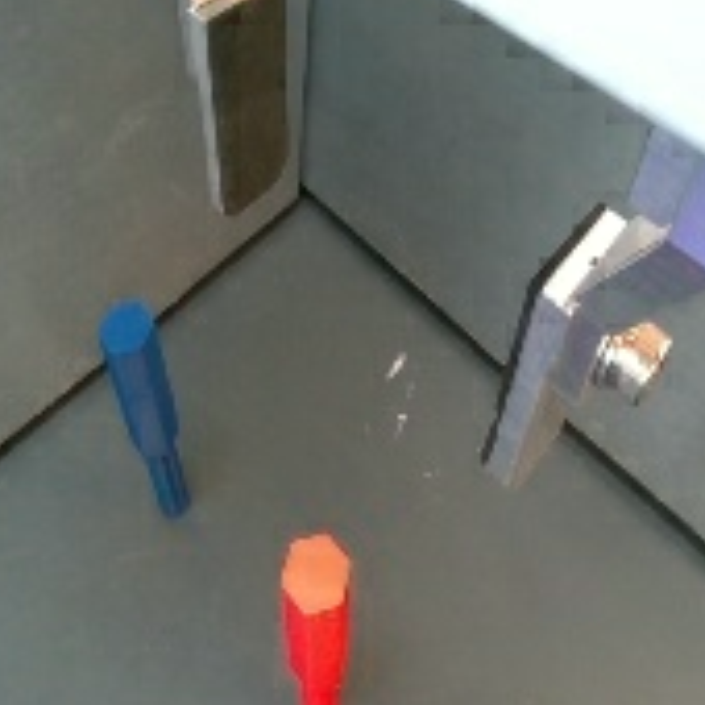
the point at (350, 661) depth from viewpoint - 29 centimetres
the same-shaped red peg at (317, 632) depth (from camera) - 20 centimetres
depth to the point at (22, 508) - 32 centimetres
